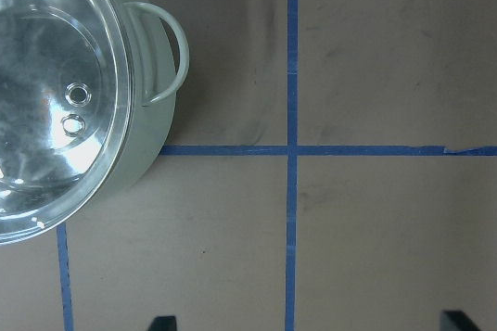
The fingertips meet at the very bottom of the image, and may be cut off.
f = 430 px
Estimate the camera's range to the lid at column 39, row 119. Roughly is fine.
348 millimetres

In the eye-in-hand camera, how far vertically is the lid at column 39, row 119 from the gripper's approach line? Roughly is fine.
Up: 77 millimetres

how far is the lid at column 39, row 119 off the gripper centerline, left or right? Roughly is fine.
Left: 203 millimetres

